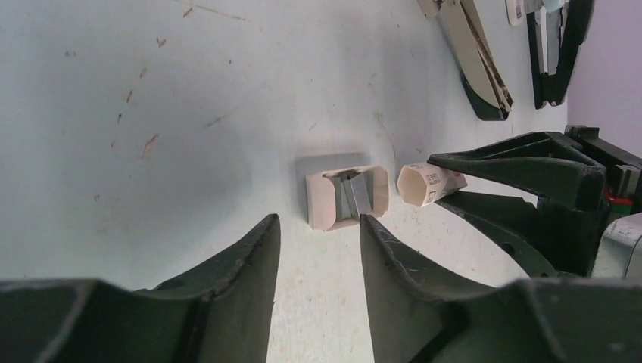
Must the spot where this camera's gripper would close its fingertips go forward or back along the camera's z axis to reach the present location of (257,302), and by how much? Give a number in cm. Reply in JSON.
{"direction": "back", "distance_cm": 5.6}

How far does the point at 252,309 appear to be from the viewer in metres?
0.088

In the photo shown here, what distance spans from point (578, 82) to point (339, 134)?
69.3 cm

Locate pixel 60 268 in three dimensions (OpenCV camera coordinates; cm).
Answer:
(-9.2, 3.0, 11.3)

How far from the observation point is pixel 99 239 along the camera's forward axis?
4.72 inches

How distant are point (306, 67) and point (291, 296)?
130 millimetres

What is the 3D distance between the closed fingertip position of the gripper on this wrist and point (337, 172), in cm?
5.3

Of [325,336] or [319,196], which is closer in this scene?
[319,196]

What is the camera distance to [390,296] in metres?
0.080

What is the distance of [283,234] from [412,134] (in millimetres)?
143

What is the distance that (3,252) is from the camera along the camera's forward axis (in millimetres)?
103

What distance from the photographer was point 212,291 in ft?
0.213

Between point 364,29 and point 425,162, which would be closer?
point 364,29

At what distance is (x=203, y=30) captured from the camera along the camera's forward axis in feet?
0.476

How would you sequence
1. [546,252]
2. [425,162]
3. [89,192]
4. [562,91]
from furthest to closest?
1. [562,91]
2. [425,162]
3. [546,252]
4. [89,192]

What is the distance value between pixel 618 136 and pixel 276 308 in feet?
2.469

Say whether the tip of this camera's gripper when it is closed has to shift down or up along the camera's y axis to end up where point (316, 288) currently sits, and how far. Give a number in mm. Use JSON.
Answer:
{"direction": "down", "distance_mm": 46}

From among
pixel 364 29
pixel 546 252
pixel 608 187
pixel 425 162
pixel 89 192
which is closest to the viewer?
pixel 89 192

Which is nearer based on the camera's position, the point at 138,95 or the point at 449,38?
the point at 138,95

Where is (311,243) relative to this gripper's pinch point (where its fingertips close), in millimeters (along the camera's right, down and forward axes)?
(-5, 18, 42)

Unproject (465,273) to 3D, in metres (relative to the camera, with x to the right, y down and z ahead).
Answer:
(0.149, 0.094, 0.336)

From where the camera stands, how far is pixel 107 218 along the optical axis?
122mm

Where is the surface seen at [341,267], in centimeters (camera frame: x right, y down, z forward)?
(1.2, 5.4, 20.8)

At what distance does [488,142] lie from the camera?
0.367 m

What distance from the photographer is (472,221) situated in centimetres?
22.8

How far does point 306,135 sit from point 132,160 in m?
0.091

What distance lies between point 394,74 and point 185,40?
155 millimetres
